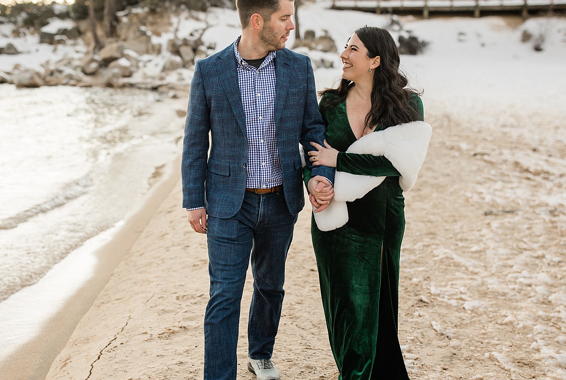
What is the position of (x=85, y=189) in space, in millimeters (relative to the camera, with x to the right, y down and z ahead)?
(-3008, -16, 8440)

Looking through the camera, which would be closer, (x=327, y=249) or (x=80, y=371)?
(x=327, y=249)

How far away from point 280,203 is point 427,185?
15.9 feet

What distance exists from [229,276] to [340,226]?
0.55 m

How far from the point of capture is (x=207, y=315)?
249 cm

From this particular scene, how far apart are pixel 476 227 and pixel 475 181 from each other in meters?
1.75

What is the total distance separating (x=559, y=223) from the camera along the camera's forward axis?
230 inches

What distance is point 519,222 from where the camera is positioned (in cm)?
588

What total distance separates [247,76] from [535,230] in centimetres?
414

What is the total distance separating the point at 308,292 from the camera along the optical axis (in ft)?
13.7

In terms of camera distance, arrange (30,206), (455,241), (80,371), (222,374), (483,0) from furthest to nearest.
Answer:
(483,0) > (30,206) > (455,241) > (80,371) > (222,374)

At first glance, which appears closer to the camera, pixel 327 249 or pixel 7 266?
pixel 327 249

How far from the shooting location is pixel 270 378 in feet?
9.30

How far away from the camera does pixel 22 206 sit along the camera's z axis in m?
7.68

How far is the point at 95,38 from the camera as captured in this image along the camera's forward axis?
31536mm

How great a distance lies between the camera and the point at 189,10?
31.8 meters

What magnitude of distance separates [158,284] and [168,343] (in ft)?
3.38

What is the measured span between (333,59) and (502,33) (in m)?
9.73

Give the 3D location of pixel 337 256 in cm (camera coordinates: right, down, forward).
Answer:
(25, 31, 262)

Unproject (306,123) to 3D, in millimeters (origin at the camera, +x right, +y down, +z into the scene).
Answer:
(110, -311, 2680)

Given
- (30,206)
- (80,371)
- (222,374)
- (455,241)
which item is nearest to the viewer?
(222,374)

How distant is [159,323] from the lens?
3603 millimetres

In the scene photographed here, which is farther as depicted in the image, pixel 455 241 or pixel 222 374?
pixel 455 241
